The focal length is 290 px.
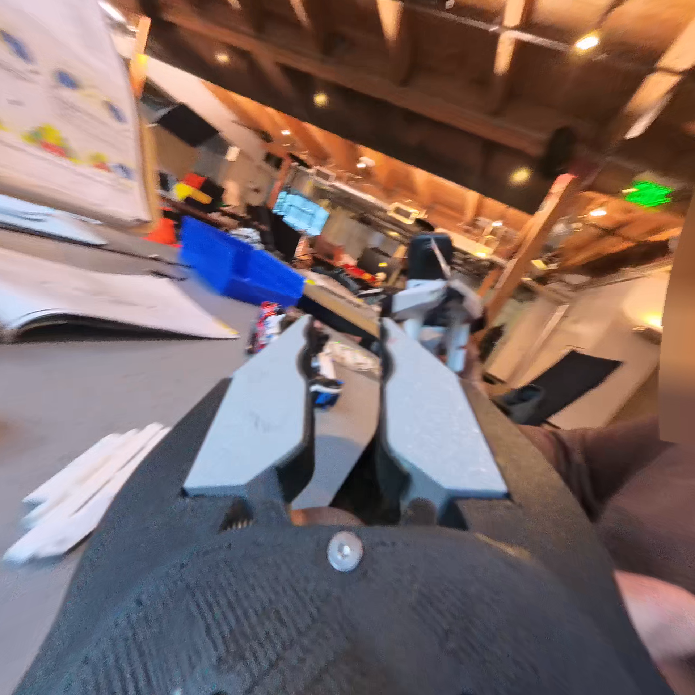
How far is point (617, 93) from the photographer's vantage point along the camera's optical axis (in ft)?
9.03

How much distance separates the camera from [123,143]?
53.0cm

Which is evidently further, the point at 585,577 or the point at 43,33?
the point at 43,33

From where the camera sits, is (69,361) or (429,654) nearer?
(429,654)

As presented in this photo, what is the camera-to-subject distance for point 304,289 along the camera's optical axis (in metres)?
0.87

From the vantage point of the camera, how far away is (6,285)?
0.871 feet

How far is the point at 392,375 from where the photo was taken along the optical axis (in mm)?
95

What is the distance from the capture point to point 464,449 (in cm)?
7.2

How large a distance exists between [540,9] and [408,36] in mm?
1399

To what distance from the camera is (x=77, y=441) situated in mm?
189

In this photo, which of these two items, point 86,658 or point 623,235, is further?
point 623,235

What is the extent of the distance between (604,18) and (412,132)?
6.546ft

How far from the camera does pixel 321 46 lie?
3800mm

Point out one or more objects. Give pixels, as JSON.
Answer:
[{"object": "open instruction booklet", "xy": [94, 300]}, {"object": "blue bin", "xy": [240, 263]}]

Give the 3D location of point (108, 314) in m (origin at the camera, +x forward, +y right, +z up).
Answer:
(0.312, -0.256, 0.035)

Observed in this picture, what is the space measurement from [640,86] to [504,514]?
14.167ft

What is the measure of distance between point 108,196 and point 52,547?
576 mm

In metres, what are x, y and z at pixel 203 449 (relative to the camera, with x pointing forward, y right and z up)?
(0.072, -0.035, -0.025)
